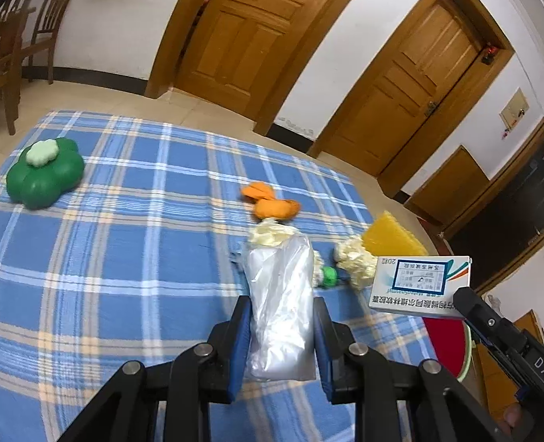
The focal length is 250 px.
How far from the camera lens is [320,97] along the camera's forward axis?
153.6 cm

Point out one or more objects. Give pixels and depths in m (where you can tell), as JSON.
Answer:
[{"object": "clear plastic bag", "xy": [281, 295]}, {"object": "green flower-shaped container", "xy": [44, 172]}, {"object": "blue plaid table", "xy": [107, 264], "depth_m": 0.160}]

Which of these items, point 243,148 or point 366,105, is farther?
point 366,105

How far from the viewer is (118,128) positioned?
27.0 cm

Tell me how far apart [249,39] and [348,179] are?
1623 millimetres

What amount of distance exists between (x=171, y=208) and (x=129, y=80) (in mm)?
1807

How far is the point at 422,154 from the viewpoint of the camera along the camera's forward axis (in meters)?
1.827

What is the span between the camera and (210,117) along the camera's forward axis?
1.605 m

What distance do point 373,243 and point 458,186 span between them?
247.2cm

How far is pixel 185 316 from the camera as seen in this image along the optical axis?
16.5cm

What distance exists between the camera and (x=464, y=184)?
1.922 meters

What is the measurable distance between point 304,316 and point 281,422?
11.0cm

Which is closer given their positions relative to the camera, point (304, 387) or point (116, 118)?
point (304, 387)

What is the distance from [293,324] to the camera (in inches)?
3.88

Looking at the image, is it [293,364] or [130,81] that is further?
[130,81]

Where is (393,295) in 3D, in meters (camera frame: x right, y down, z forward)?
(0.101, 0.061, 0.180)

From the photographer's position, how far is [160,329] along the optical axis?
0.488ft

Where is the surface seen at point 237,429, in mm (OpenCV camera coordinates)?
(-26, 140, 120)
